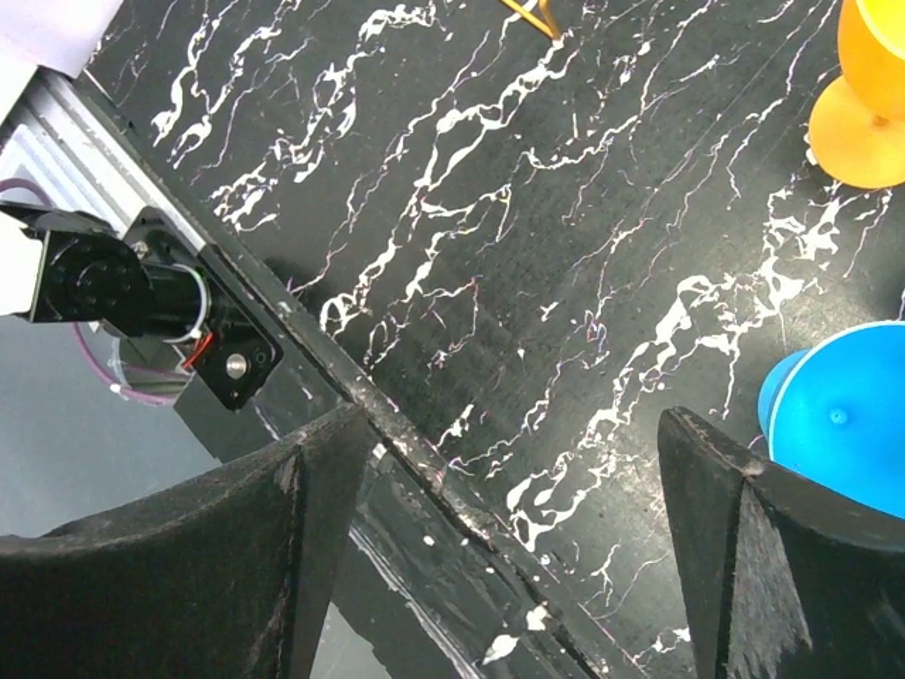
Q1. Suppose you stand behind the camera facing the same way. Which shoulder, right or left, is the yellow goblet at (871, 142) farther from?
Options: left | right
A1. left

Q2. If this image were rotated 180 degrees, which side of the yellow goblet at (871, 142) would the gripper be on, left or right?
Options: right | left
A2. right

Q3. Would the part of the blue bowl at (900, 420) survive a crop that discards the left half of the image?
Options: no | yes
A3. yes

